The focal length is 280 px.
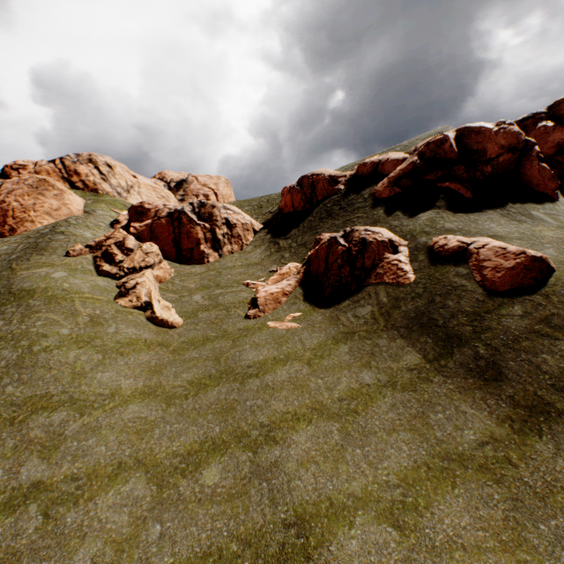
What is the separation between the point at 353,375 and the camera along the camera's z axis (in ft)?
37.5

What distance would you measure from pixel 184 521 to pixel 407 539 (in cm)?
576

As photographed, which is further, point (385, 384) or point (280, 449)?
point (385, 384)

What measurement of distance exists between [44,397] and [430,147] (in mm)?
26670

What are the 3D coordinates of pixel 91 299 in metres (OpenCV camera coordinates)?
(-10.99, 0.99, 16.25)

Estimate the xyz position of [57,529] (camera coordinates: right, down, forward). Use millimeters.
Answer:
(-6136, 6763, 7715)

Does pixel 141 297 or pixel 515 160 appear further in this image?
pixel 515 160

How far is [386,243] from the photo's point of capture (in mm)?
16391

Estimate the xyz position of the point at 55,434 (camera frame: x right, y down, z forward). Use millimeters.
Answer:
(-8028, 5430, 10016)

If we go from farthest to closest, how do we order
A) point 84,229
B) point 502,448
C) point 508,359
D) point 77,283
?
1. point 84,229
2. point 77,283
3. point 508,359
4. point 502,448

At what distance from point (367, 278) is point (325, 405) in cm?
797

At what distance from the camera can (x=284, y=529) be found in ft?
23.5

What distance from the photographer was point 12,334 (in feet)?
44.0

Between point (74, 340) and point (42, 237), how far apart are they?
13475mm

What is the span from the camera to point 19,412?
1064 centimetres

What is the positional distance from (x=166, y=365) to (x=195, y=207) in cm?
1822

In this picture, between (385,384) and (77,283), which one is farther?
(77,283)

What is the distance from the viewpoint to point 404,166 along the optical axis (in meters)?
20.9

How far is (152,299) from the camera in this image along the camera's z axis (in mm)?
17484

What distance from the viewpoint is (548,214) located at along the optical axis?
57.0 ft

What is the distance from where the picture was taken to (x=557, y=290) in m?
11.0

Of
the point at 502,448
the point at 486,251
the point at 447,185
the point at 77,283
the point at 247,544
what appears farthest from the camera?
the point at 447,185

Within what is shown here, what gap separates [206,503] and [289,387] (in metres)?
4.65
